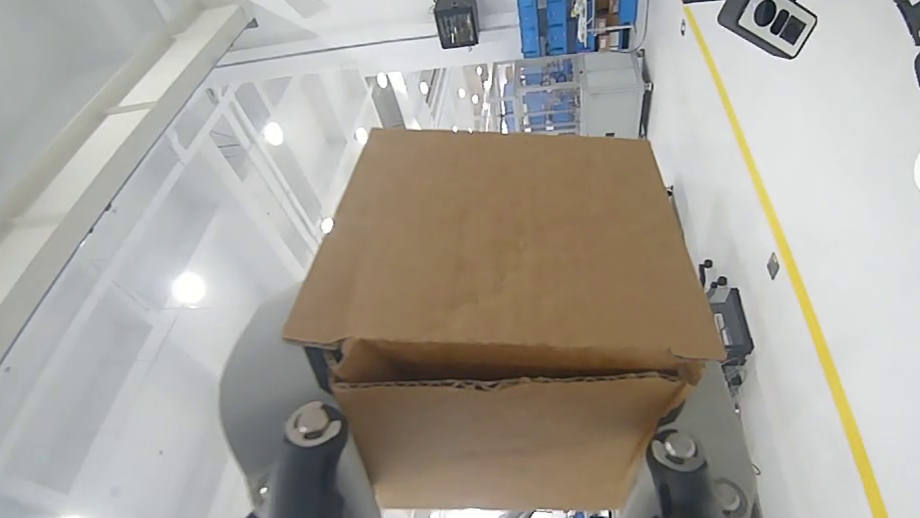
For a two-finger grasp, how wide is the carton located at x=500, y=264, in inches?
Around 3.5 in, I'd say.
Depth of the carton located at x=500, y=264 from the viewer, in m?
Looks like 0.106 m.
